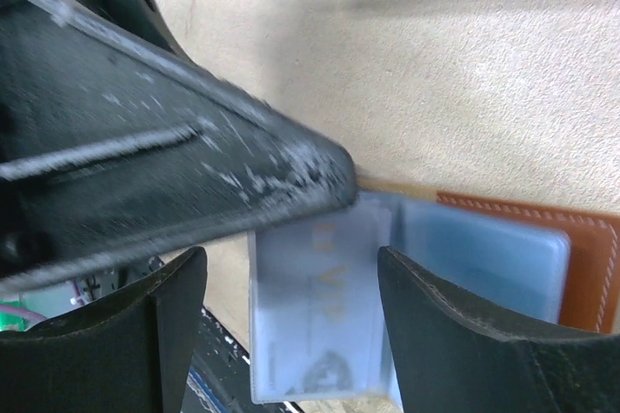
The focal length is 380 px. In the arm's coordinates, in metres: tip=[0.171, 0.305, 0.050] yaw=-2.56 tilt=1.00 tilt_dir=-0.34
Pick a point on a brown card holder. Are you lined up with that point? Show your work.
Brown card holder: at (599, 232)
Spot straight below the gripper: (291, 253)
Gap right in the picture ≈ 0.091 m
Gap up in the picture ≈ 0.015 m
Picture right, in the arm's axes = (cos(yaw), sin(yaw)) = (cos(-2.56), sin(-2.56)) = (-0.836, -0.549)
Picture up, in the arm's axes = (-sin(yaw), cos(yaw)) = (0.549, -0.836)
Move = gap right · picture right + gap up · picture up = 0.091 · (-0.836, -0.549) + 0.015 · (0.549, -0.836) = (-0.068, -0.062) m
Goal = tip + move = (0.171, 0.305) + (-0.068, -0.062) = (0.103, 0.243) m
Distance to move = √((-0.068)² + (-0.062)²) = 0.092 m
Lined up (within 0.02 m)? 0.092 ≥ 0.02, so no
